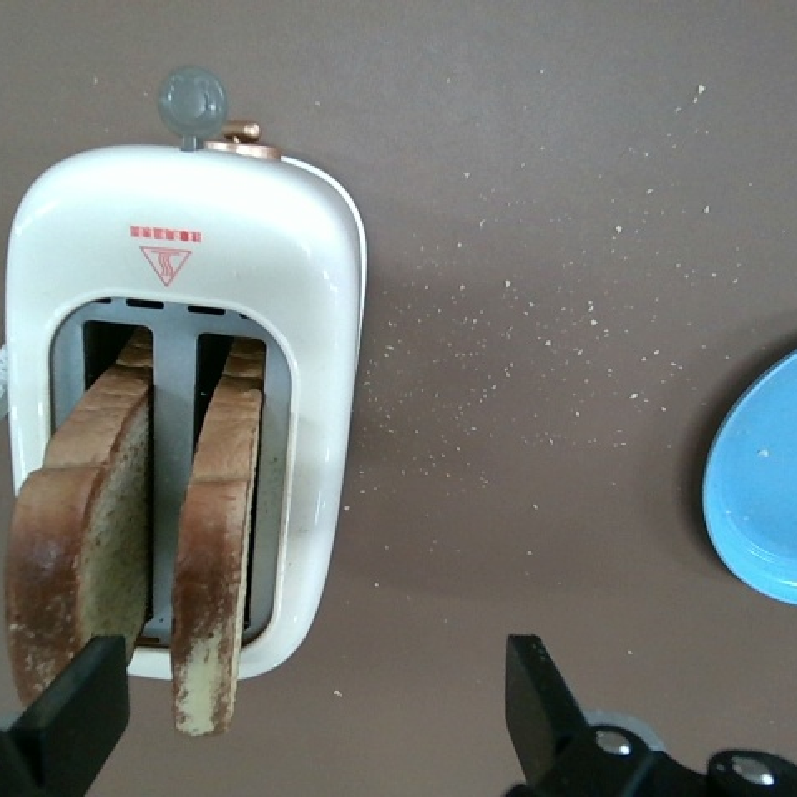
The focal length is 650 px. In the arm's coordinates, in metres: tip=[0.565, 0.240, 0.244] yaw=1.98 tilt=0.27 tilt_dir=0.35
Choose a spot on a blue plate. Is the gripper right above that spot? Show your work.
Blue plate: at (794, 477)
Spot straight below the gripper: (336, 479)
Error right in the picture ≈ 0.291 m
Error up in the picture ≈ -0.081 m
Picture right, in the arm's axes = (cos(yaw), sin(yaw)) = (cos(1.98), sin(1.98)) = (-0.398, 0.917)
Picture up, in the arm's axes = (-sin(yaw), cos(yaw)) = (-0.917, -0.398)
Move = error right · picture right + error up · picture up = 0.291 · (-0.398, 0.917) + (-0.081) · (-0.917, -0.398) = (-0.042, 0.299) m
Target = tip + move = (0.565, 0.240) + (-0.042, 0.299) = (0.523, 0.539) m
Distance to move = √((-0.042)² + 0.299²) = 0.302 m
Lined up (within 0.02 m)? 0.302 ≥ 0.02, so no
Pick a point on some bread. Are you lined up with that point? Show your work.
Bread: at (218, 502)
Spot straight below the gripper: (336, 479)
Error right in the picture ≈ -0.030 m
Error up in the picture ≈ 0.027 m (measured parallel to the ground, though from here the point appears below the landing spot)
Picture right, in the arm's axes = (cos(yaw), sin(yaw)) = (cos(1.98), sin(1.98)) = (-0.398, 0.917)
Picture up, in the arm's axes = (-sin(yaw), cos(yaw)) = (-0.917, -0.398)
Move = error right · picture right + error up · picture up = -0.030 · (-0.398, 0.917) + 0.027 · (-0.917, -0.398) = (-0.013, -0.038) m
Target = tip + move = (0.565, 0.240) + (-0.013, -0.038) = (0.552, 0.202) m
Distance to move = √((-0.013)² + (-0.038)²) = 0.040 m
Lined up (within 0.02 m)? 0.040 ≥ 0.02, so no
